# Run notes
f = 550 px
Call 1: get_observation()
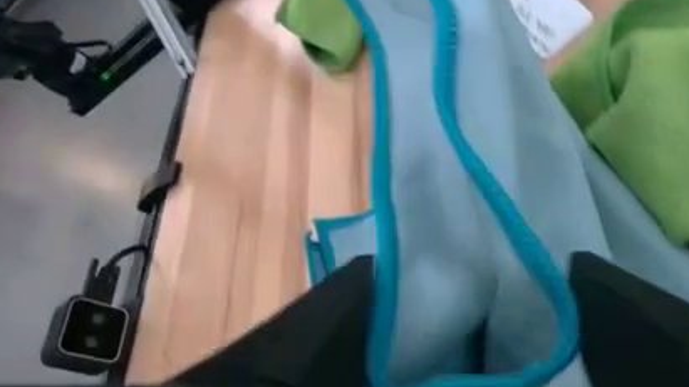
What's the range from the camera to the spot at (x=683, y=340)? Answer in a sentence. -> Measured from the camera, the spot at (x=683, y=340) is 6.3 cm away.
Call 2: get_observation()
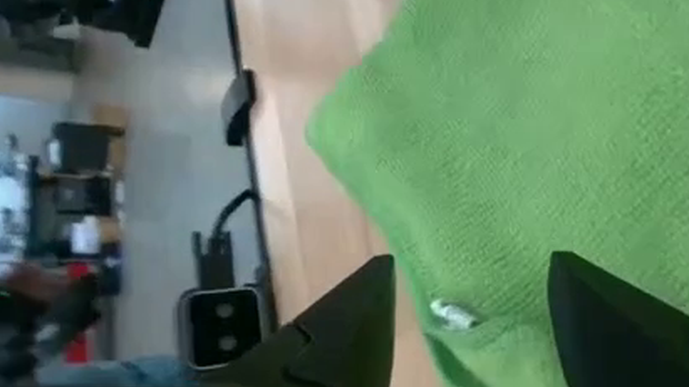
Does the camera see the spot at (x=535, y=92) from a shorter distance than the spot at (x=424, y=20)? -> yes
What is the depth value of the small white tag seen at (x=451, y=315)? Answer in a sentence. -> The range from the camera to the small white tag seen at (x=451, y=315) is 15.8 cm.
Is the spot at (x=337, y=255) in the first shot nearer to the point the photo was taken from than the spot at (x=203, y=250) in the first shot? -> yes
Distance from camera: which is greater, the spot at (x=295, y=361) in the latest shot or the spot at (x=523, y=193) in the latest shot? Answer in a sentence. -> Between the spot at (x=295, y=361) in the latest shot and the spot at (x=523, y=193) in the latest shot, the object deeper in the scene is the spot at (x=523, y=193) in the latest shot.
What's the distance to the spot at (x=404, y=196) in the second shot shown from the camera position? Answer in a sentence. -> Along the camera's viewing axis, the spot at (x=404, y=196) in the second shot shown is 18.5 cm out.
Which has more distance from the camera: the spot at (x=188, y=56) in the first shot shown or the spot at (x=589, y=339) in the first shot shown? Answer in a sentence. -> Depth comparison of the spot at (x=589, y=339) in the first shot shown and the spot at (x=188, y=56) in the first shot shown: the farther is the spot at (x=188, y=56) in the first shot shown.
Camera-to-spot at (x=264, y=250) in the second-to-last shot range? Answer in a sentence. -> From the look of it, the spot at (x=264, y=250) in the second-to-last shot is 38.3 cm from the camera.
